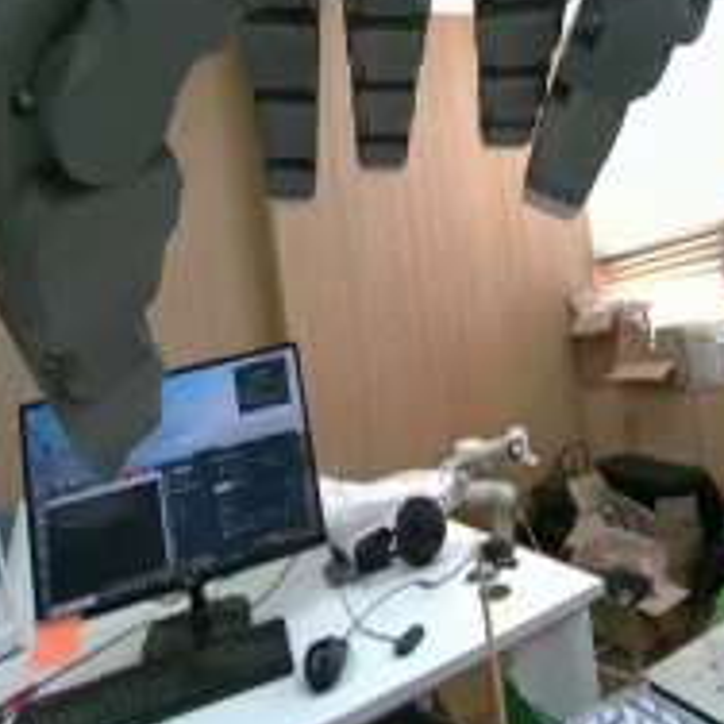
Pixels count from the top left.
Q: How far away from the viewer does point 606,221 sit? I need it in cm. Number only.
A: 345.2
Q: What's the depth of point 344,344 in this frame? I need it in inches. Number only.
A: 109.4
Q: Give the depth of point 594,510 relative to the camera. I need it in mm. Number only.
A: 2684
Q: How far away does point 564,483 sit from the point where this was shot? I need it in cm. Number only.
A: 322.3
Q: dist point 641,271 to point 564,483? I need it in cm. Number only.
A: 108.8
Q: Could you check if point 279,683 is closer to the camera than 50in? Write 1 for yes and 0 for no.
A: 1
